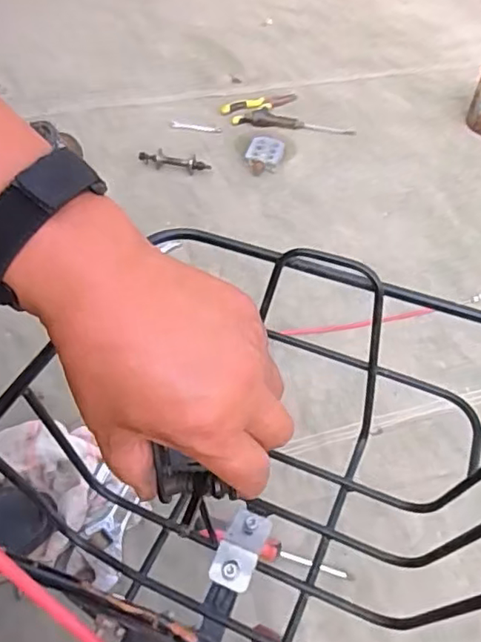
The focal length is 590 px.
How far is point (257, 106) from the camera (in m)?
1.37
